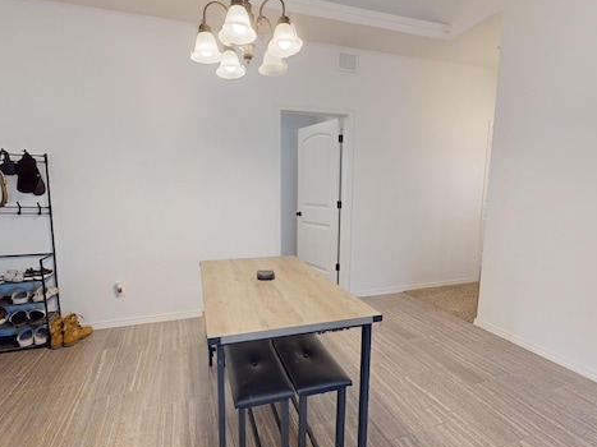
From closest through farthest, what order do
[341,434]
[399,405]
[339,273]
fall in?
[341,434], [399,405], [339,273]

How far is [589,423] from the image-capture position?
1.85m

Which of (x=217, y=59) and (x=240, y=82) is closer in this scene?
(x=217, y=59)

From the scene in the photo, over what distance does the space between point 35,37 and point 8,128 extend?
2.44 ft

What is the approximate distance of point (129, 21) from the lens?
8.56ft

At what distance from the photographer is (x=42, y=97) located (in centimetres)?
243

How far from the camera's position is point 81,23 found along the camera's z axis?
8.13 ft

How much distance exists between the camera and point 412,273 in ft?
13.2

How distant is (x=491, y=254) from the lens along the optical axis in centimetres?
295

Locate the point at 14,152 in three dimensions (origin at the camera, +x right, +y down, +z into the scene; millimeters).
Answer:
(-2268, -566, 2386)

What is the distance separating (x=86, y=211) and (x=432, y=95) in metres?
3.86

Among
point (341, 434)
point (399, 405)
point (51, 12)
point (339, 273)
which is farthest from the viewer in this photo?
point (339, 273)

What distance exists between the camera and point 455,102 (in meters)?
3.93

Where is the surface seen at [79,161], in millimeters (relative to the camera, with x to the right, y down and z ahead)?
(-1857, -525, 2570)

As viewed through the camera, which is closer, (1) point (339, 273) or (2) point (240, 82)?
(2) point (240, 82)

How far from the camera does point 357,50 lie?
342cm

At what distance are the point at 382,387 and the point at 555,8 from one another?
2933 mm

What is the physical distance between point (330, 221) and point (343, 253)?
1.33ft

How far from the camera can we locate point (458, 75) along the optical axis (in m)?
3.91

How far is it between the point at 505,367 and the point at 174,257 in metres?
2.83

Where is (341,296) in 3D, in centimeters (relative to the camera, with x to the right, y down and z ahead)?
(21, 36, 156)

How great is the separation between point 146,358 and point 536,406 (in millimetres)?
2589

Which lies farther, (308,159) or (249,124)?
(308,159)
